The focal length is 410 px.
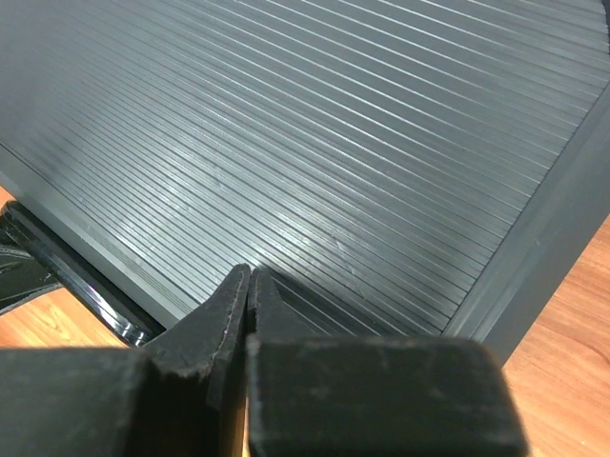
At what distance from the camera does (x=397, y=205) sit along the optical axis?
0.446 ft

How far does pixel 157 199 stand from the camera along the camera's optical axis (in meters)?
0.166

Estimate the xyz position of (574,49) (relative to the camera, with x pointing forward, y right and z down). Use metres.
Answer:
(0.125, 0.077, -0.052)

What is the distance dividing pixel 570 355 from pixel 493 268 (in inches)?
4.79

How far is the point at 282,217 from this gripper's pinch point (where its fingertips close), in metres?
0.024

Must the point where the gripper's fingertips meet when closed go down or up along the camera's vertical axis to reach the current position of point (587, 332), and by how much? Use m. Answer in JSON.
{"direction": "down", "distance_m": 0.033}

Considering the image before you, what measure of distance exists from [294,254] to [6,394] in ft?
0.384

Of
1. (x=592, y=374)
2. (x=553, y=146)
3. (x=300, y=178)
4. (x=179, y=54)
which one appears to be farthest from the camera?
(x=592, y=374)

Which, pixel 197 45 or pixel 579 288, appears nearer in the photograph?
pixel 197 45

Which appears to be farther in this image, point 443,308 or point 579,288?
point 579,288

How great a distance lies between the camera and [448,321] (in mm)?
128

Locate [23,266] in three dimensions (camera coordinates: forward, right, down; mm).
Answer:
(206, -152, 20)

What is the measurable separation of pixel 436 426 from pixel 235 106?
5.77 inches

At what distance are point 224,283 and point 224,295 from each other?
13 millimetres

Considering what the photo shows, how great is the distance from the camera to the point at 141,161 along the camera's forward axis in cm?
17.0

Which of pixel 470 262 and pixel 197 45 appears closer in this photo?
pixel 470 262

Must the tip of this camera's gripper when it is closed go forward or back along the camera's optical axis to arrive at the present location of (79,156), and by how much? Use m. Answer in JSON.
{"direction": "forward", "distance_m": 0.032}

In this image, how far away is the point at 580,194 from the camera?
0.122 metres

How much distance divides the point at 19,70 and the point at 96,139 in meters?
0.067

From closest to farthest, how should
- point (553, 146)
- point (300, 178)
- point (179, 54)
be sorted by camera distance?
point (553, 146) → point (300, 178) → point (179, 54)

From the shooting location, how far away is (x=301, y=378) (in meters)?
0.032

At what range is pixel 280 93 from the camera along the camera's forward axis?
153mm

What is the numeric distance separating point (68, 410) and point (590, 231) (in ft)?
0.456

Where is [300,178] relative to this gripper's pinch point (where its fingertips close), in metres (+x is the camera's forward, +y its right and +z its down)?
(-0.001, 0.018, -0.035)

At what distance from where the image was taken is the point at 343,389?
32mm

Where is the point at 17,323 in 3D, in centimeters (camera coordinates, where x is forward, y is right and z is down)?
(30.8, -23.2, 7.7)

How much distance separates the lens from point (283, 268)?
0.146 metres
